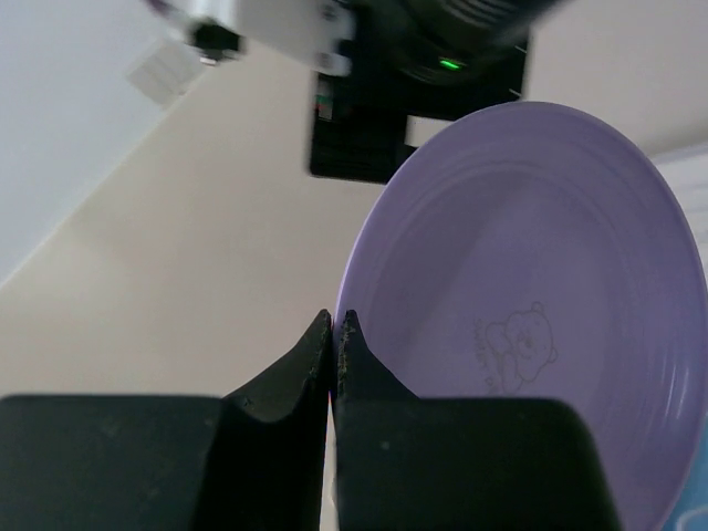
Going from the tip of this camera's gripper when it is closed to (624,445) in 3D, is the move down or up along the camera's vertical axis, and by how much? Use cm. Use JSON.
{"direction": "down", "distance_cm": 6.0}

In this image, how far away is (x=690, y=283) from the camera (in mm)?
182

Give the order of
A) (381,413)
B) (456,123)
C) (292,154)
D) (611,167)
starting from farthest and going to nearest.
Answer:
(292,154), (611,167), (456,123), (381,413)

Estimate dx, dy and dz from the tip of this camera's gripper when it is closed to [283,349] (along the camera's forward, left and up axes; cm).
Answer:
(45.6, 9.2, -9.4)

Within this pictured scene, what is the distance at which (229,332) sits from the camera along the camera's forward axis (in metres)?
0.582

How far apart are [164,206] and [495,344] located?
1.660ft

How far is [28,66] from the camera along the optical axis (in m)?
0.550

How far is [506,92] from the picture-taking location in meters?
0.203

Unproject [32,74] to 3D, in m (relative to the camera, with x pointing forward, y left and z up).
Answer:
(0.551, 0.412, 0.250)

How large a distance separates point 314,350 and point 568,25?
0.637 m

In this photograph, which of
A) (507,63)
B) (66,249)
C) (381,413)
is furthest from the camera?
(66,249)

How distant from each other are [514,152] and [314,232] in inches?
19.08

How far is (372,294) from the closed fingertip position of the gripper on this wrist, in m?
0.015

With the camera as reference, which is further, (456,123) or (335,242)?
(335,242)

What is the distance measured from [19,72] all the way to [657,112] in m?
0.835

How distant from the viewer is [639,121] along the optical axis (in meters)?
0.603

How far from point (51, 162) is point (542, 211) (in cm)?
60.6

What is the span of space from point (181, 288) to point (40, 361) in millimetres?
175

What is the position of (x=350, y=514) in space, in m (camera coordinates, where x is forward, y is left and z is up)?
(0.029, 0.000, -0.017)

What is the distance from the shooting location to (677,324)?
0.609 ft

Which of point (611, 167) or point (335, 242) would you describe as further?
point (335, 242)

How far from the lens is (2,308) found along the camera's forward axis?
0.493 m

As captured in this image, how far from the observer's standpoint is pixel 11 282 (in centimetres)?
50.1

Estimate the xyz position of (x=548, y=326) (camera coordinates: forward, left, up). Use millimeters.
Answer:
(180, -81, -24)

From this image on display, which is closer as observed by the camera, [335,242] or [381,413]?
[381,413]

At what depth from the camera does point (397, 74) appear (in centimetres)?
19.2

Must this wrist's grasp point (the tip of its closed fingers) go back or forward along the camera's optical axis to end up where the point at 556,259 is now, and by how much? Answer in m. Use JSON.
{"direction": "forward", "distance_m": 0.030}
